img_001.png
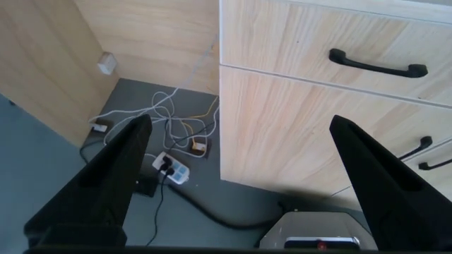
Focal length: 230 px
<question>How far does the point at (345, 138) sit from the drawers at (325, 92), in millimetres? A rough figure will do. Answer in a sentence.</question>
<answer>The straight-line distance between the drawers at (325, 92) and the point at (345, 138) is 308 millimeters.</answer>
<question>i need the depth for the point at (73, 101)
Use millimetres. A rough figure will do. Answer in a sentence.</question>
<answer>The range from the camera to the point at (73, 101) is 999 millimeters.</answer>
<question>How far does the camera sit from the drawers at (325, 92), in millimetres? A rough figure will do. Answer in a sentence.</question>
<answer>The depth of the drawers at (325, 92) is 398 millimeters.</answer>
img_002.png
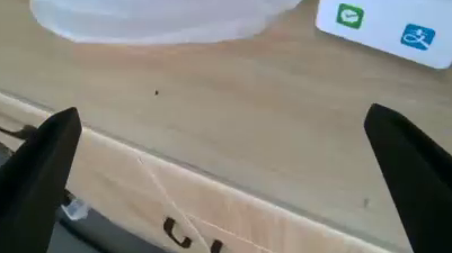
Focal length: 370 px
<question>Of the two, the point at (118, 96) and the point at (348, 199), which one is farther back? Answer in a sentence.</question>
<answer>Measured from the camera, the farther of the point at (118, 96) and the point at (348, 199) is the point at (118, 96).</answer>
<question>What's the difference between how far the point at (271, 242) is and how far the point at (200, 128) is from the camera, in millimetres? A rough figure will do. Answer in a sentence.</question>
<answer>The camera's distance to the point at (271, 242) is greater than its distance to the point at (200, 128) by 53 millimeters.</answer>
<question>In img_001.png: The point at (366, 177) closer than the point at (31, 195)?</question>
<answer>Yes</answer>
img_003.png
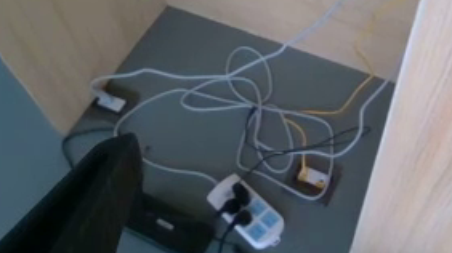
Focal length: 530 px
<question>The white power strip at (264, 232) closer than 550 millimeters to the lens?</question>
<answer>No</answer>
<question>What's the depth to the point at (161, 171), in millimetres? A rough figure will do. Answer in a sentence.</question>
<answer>The point at (161, 171) sits 1171 millimeters from the camera.</answer>
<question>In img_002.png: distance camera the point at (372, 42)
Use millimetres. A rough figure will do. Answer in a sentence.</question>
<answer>The distance from the camera to the point at (372, 42) is 272 millimeters.</answer>
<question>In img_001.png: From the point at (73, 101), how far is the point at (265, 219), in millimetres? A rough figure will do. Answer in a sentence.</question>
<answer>The actual distance between the point at (73, 101) and the point at (265, 219) is close to 957 millimeters.</answer>
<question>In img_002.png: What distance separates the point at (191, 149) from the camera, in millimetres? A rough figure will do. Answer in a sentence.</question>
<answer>The point at (191, 149) lies at roughly 260 millimeters from the camera.</answer>
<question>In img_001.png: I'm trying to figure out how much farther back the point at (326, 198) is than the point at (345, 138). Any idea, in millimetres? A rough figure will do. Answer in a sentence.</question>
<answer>Behind the point at (345, 138), at a greater camera distance, sits the point at (326, 198), by 816 millimeters.</answer>
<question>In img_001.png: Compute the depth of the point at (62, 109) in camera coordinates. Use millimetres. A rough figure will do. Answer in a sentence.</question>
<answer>Relative to the camera, the point at (62, 109) sits at a depth of 958 millimeters.</answer>
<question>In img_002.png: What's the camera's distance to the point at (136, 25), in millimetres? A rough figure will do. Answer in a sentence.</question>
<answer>Along the camera's viewing axis, the point at (136, 25) is 282 millimeters out.</answer>
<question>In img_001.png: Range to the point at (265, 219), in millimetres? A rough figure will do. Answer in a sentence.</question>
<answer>Measured from the camera, the point at (265, 219) is 982 millimeters away.</answer>
